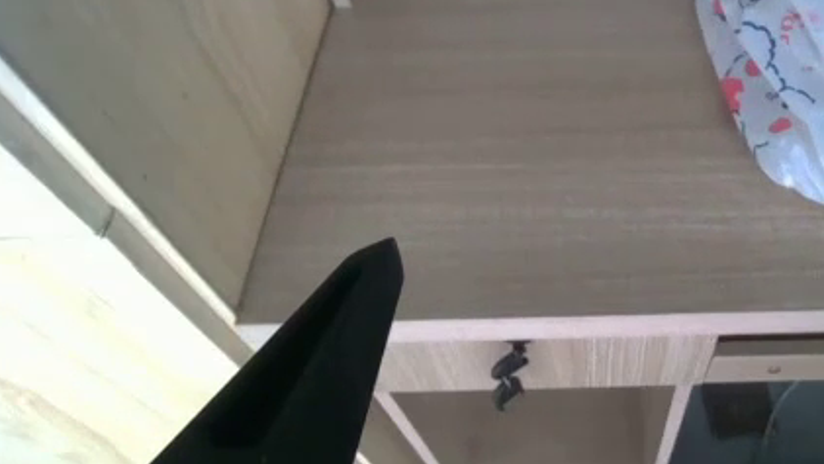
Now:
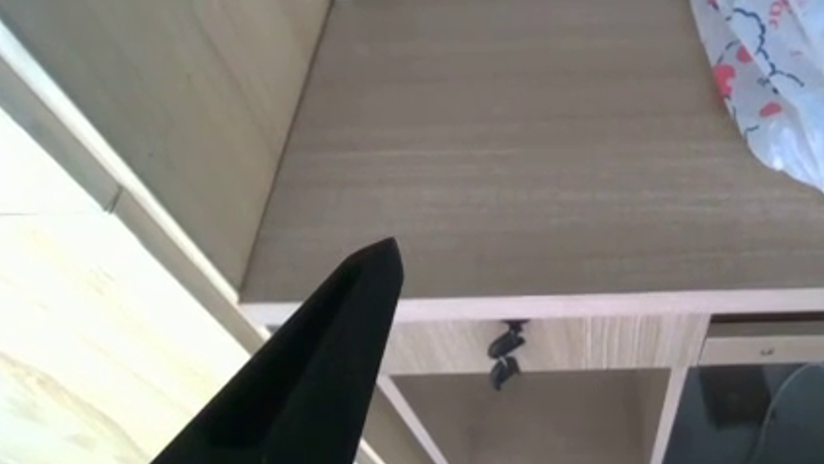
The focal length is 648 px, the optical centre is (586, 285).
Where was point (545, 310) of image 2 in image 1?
[549, 331]
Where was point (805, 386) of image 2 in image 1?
[806, 397]
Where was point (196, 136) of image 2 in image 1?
[192, 154]
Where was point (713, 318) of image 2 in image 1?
[720, 338]
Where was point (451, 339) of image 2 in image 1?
[453, 358]
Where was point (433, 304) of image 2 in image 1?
[435, 324]
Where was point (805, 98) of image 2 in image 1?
[816, 115]
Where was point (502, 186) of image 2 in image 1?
[505, 203]
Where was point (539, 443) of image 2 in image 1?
[539, 453]
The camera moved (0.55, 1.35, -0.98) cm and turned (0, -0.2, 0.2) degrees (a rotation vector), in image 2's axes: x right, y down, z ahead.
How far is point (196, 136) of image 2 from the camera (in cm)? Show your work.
Same point in image 1: (192, 154)
Lens distortion: small
Without the rotation = (192, 154) rotated by (0, 0.2, -0.2) degrees = (195, 156)
Disparity in y = 156 - 136 = 20 px
Pixels from centre = 156 - 285 = -129 px
Depth = (focal length * move down - pixels from centre * move ahead) / disparity = (648 * 1.35 - (-129) * (-0.98)) / 20 = (874.8 - 126.42) / 20 = 748.38 / 20 = 37.4 cm
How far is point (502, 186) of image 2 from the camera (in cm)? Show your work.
Same point in image 1: (505, 203)
Lens distortion: small
Without the rotation = (505, 203) rotated by (0, 0.2, -0.2) degrees = (507, 203)
Disparity in y = 203 - 186 = 17 px
Pixels from centre = 203 - 285 = -82 px
Depth = (focal length * move down - pixels from centre * move ahead) / disparity = (648 * 1.35 - (-82) * (-0.98)) / 17 = (874.8 - 80.36) / 17 = 794.44 / 17 = 46.7 cm
